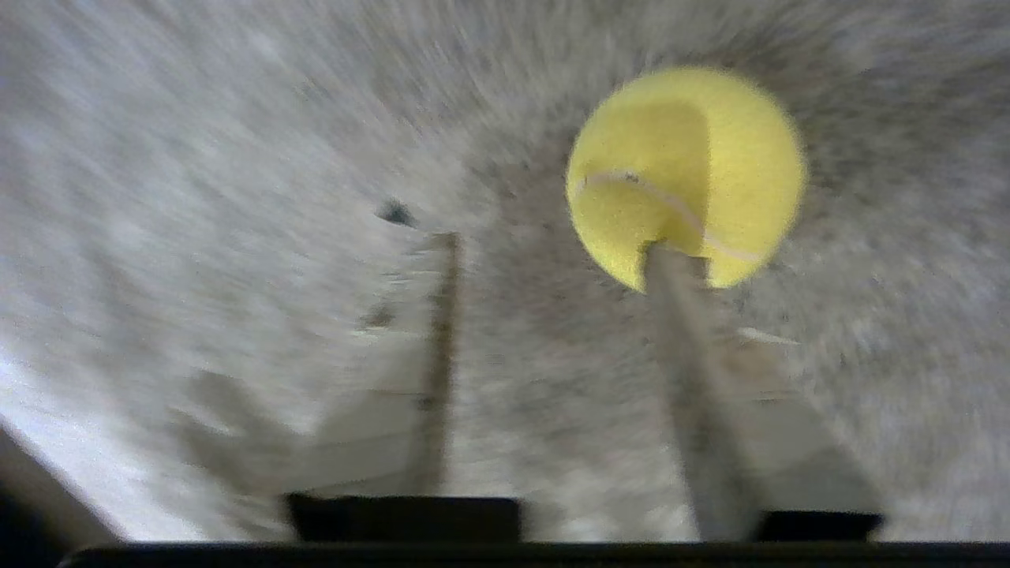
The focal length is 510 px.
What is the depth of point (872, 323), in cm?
18.2
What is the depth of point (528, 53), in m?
0.187
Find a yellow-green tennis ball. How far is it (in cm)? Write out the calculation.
Location: (685, 164)
Endpoints: (567, 184), (806, 172)
Span in pixels = √((806 − 567)² + (184 − 172)²) = 239 px
True span ≈ 6.5 cm
Depth = focal length × true span / span in pixels = 510 × 6.5 / 239 = 13.9 cm
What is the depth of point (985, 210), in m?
0.155
